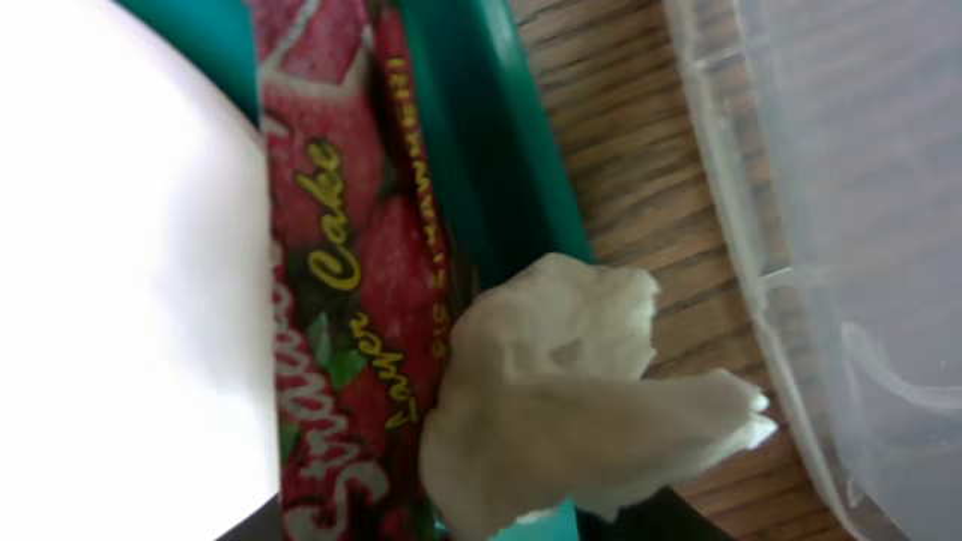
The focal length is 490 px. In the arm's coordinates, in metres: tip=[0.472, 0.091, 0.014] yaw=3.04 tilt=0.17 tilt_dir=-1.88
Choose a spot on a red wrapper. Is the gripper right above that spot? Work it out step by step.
Red wrapper: at (363, 272)
Going straight down, the gripper lands at: (474, 414)
Offset right in the picture: about -0.015 m
Offset up in the picture: about 0.041 m
Picture right, in the arm's axes = (cos(yaw), sin(yaw)) = (cos(3.04), sin(3.04)) = (-0.995, 0.101)
Picture up, in the arm's axes = (-sin(yaw), cos(yaw)) = (-0.101, -0.995)
Move = offset right * picture right + offset up * picture up = -0.015 * (-0.995, 0.101) + 0.041 * (-0.101, -0.995) = (0.011, -0.042) m
Target = tip + move = (0.472, 0.091) + (0.011, -0.042) = (0.483, 0.049) m
Length of the move = sqrt(0.011^2 + (-0.042)^2) = 0.043 m
Lined up (within 0.02 m)? 0.043 >= 0.02, so no
